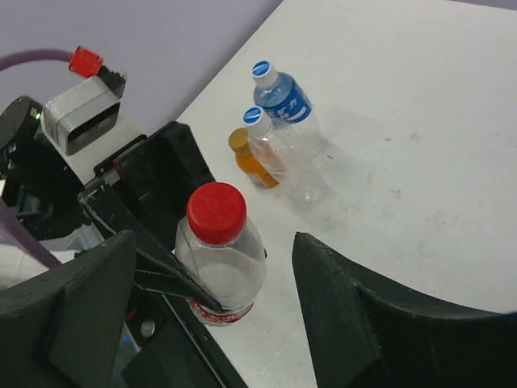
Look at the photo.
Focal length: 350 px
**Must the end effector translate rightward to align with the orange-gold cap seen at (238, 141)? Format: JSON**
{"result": true}

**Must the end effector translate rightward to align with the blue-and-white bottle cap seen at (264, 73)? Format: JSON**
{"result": true}

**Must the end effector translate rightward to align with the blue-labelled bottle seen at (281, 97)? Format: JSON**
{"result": true}

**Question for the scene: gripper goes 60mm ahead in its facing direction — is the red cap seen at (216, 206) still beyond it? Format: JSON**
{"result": false}

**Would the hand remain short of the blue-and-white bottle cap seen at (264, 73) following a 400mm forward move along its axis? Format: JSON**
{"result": false}

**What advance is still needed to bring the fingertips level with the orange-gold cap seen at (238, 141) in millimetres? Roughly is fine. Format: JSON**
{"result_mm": 337}

